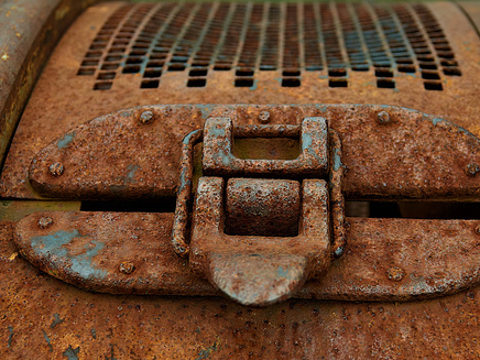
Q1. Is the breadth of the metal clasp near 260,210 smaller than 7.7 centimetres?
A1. yes

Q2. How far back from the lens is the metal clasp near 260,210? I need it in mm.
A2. 193 millimetres

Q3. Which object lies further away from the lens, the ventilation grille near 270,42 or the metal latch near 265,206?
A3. the ventilation grille

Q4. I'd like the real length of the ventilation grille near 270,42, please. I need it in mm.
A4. 112 millimetres

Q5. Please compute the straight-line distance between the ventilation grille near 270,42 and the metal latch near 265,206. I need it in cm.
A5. 9.4 centimetres

